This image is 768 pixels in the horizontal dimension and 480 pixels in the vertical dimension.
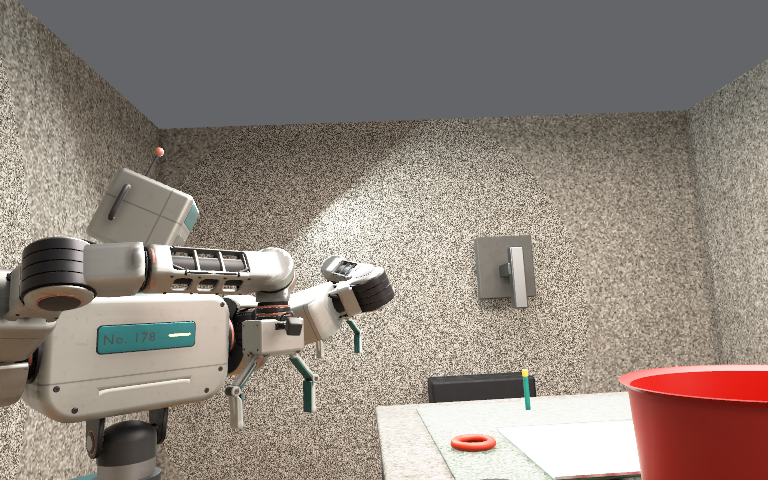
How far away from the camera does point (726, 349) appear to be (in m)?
3.42

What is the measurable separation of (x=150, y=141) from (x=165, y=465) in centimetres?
203.8

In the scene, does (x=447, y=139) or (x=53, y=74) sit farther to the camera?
(x=447, y=139)

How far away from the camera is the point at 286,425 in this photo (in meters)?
3.34

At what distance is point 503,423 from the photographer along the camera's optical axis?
1873 millimetres

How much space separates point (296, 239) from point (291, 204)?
23.9 centimetres

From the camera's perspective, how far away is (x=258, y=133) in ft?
11.77

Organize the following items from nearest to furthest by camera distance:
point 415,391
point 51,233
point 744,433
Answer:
1. point 744,433
2. point 51,233
3. point 415,391

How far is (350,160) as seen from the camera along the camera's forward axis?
3.59m

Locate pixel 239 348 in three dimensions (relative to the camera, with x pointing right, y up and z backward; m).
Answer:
(-0.359, -0.270, -1.315)

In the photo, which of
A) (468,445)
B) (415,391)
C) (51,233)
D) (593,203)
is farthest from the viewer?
(593,203)

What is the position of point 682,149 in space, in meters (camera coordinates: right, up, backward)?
(2.082, 0.631, -3.691)

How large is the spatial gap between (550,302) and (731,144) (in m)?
1.48

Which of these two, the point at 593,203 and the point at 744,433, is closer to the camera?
the point at 744,433

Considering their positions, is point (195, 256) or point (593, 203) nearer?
point (195, 256)

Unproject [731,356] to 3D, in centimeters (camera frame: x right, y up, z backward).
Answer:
(222.0, -74.4, -338.0)

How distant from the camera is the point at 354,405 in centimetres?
336.9

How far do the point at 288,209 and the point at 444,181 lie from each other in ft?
3.50

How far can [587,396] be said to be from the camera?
237.1 centimetres

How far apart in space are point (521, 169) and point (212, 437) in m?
2.67

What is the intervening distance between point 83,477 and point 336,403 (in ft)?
6.98

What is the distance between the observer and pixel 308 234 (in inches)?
138.07

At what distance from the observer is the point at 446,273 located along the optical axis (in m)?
3.51
